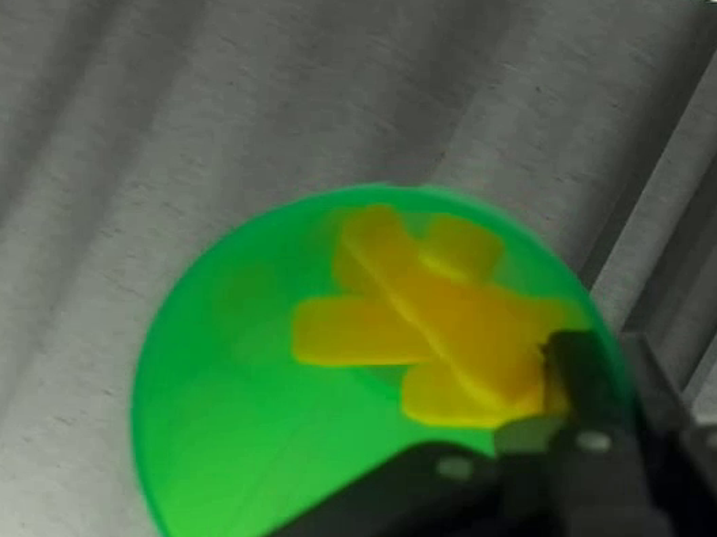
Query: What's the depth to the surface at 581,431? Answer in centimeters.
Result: It's 12.9 centimeters away.
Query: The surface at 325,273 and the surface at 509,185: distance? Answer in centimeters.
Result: Straight line: 100.6 centimeters.
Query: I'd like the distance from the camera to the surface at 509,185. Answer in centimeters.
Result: Close to 116.0 centimeters.
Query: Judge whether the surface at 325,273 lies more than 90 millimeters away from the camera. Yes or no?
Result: Yes
